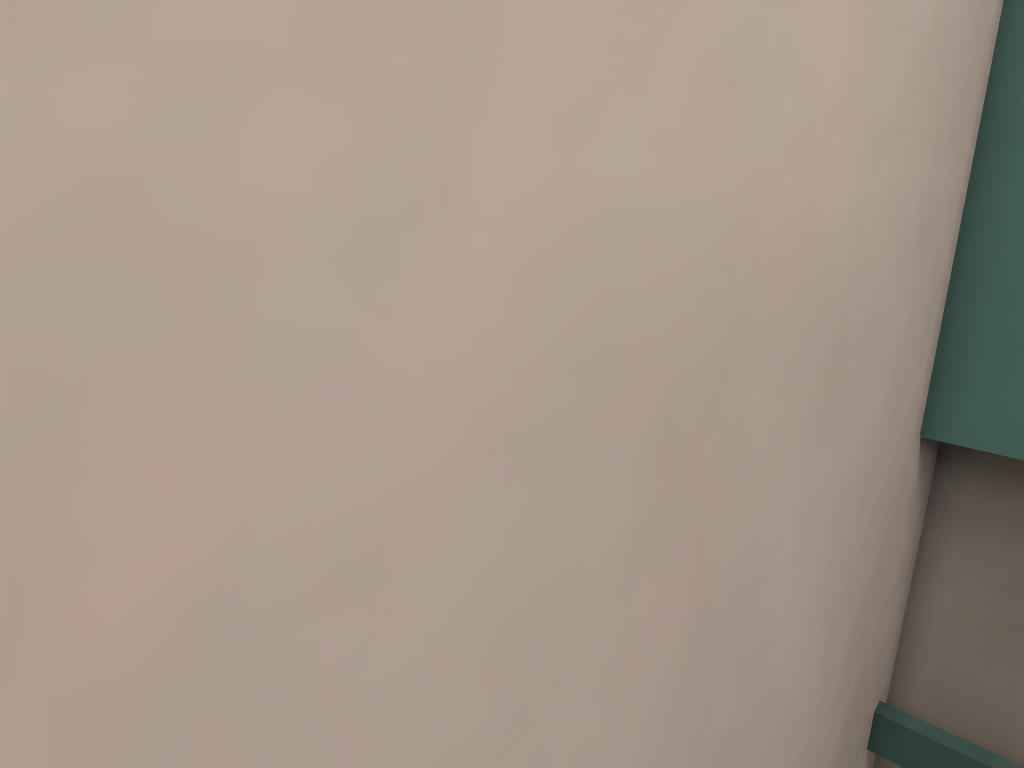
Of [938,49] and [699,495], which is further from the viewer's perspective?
[938,49]

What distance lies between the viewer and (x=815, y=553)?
0.56m

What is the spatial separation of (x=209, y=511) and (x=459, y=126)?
112 mm

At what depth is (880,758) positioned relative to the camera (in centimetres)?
120.8

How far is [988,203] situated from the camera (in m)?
0.73

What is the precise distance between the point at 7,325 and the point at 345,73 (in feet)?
0.28

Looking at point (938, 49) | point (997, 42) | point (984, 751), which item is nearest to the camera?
point (938, 49)

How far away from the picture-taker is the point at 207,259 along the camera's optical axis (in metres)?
0.14

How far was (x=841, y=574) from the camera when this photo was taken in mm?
661

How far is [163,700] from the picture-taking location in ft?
0.48

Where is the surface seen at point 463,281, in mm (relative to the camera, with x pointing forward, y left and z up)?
(190, 14, 29)

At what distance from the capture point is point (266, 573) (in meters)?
0.16

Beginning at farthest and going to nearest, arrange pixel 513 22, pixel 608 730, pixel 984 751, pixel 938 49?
pixel 984 751 → pixel 938 49 → pixel 608 730 → pixel 513 22

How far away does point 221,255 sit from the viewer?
13.7cm

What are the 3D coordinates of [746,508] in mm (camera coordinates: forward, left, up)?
(410, -142, -76)

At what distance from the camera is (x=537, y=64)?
194 millimetres

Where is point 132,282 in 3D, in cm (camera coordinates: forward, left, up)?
(12.5, 7.0, 1.9)

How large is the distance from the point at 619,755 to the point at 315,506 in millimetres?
258

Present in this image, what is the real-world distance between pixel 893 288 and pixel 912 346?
14.8cm

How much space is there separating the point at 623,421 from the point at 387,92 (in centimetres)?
16.1

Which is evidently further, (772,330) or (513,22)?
(772,330)

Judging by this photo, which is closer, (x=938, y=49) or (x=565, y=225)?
(x=565, y=225)

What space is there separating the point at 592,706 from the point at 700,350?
0.560 ft
